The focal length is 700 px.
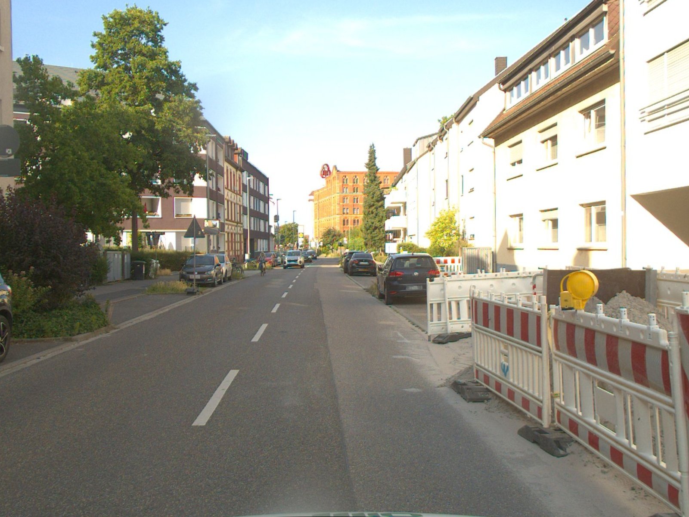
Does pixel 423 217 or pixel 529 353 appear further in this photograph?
pixel 423 217

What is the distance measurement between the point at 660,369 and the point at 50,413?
564 cm

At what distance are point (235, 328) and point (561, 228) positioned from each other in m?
13.2

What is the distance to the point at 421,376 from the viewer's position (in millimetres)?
8775

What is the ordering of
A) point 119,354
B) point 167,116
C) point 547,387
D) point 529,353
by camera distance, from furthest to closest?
point 167,116, point 119,354, point 529,353, point 547,387

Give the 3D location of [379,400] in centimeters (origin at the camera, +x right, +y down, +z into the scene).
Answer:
(37, 142, 732)

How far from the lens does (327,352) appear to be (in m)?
10.7

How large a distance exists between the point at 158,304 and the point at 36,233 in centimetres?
769

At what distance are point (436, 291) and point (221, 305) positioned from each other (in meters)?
9.89

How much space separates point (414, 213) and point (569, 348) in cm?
6243

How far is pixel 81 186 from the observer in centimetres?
3373

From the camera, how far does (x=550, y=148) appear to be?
80.8 ft

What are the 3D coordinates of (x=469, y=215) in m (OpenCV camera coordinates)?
(7.76, -2.53, 43.32)

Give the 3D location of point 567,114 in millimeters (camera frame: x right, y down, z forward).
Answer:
(7186, -4418, 22574)

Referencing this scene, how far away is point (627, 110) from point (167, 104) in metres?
32.9

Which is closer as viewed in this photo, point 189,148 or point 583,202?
point 583,202

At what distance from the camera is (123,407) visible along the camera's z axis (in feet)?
23.1

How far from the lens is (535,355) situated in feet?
20.5

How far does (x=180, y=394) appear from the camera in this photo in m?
7.63

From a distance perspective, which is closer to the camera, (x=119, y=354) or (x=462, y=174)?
(x=119, y=354)

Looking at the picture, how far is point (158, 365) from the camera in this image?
9.74 metres

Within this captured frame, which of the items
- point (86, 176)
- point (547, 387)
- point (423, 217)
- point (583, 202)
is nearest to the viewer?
point (547, 387)

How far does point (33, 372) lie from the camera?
31.0 feet
